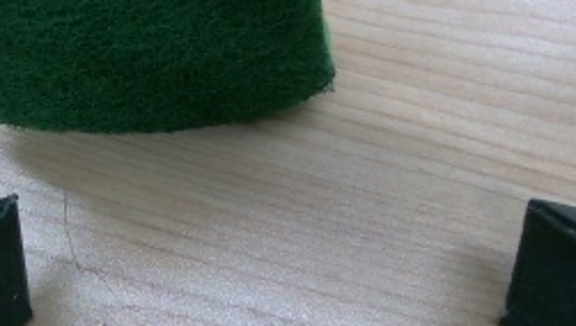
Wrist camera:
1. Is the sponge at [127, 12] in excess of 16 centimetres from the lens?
nope
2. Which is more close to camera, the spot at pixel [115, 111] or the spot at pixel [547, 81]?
the spot at pixel [115, 111]
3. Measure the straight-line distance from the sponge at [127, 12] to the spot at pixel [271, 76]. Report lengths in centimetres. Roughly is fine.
3 centimetres
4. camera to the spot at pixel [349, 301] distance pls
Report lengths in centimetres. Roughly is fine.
10 centimetres
